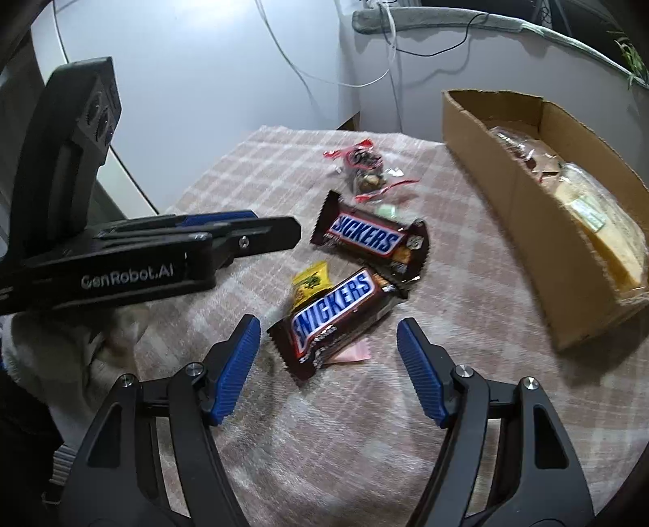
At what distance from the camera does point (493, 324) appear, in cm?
12.0 cm
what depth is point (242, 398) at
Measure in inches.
4.9 in
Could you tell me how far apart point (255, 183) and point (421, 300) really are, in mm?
216 mm
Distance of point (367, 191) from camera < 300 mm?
yep
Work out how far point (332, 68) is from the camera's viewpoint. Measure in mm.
501 mm
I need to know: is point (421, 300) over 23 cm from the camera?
nope
